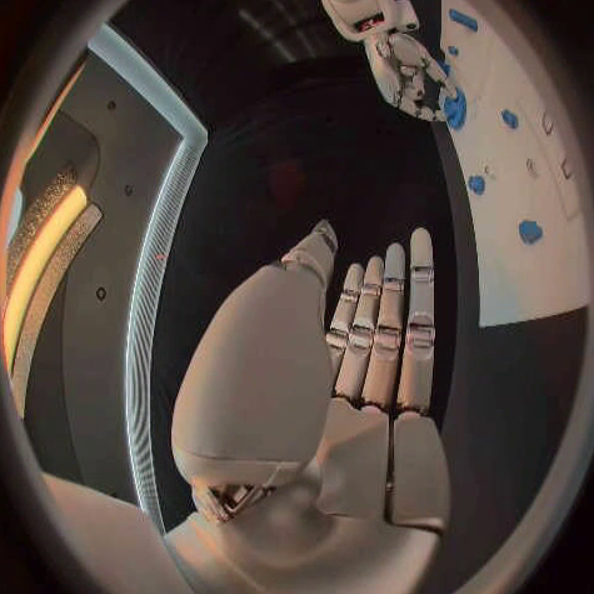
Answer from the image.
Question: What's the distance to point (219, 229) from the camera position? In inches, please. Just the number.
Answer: 36.0

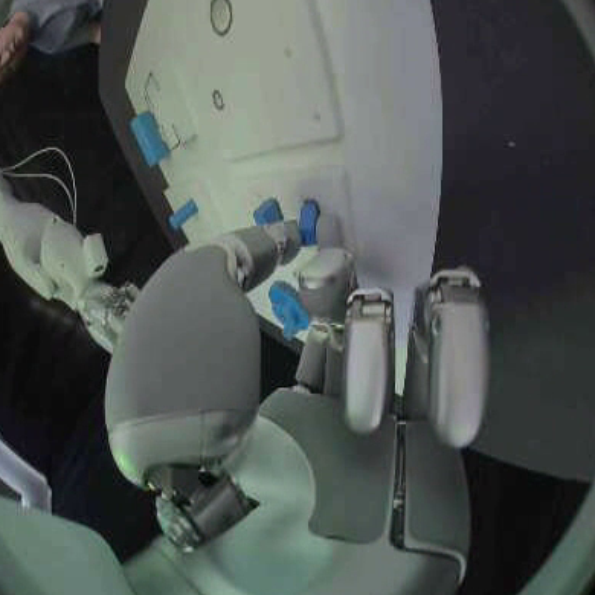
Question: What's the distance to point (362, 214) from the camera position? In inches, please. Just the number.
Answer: 4.7

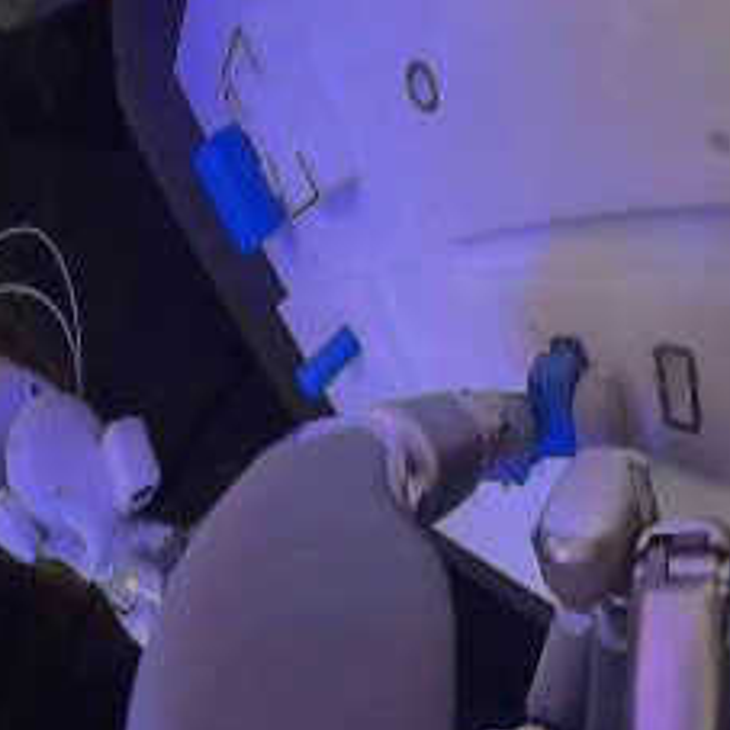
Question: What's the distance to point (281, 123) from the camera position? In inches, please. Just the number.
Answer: 7.1

